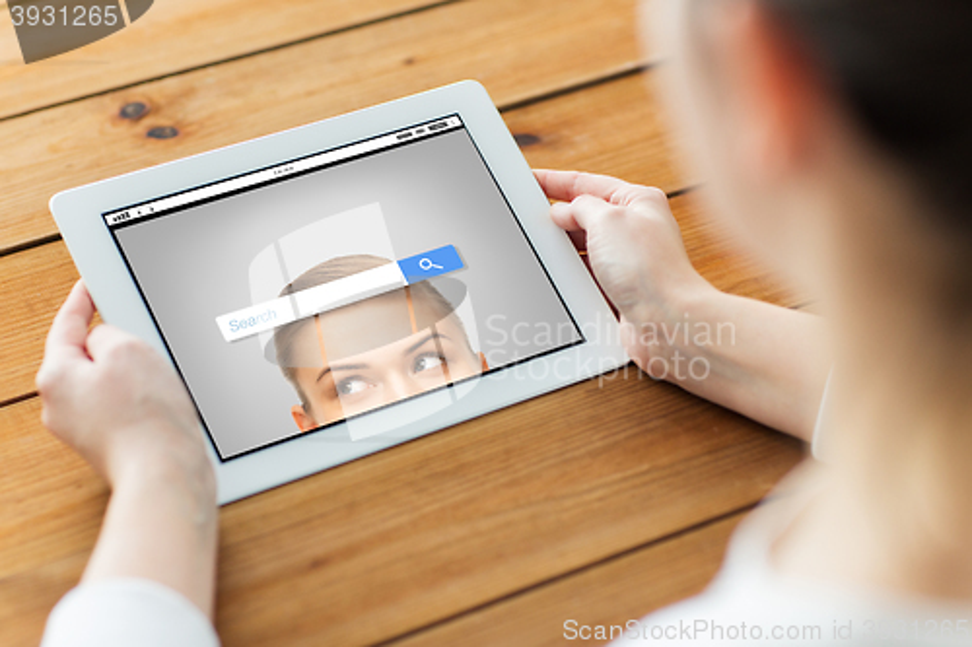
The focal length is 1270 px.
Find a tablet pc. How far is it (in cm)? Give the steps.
Position in the image: (343, 284)
Edge pixels: (86, 280), (591, 280)
Apparent size = 591 - 86 = 505 px
Real size ≈ 25.3 cm
Distance = focal length × real size / apparent size = 1270 × 25.3 / 505 = 63.6 cm
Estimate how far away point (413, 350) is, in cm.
62.5
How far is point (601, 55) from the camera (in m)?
0.808
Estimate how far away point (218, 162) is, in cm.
66.0
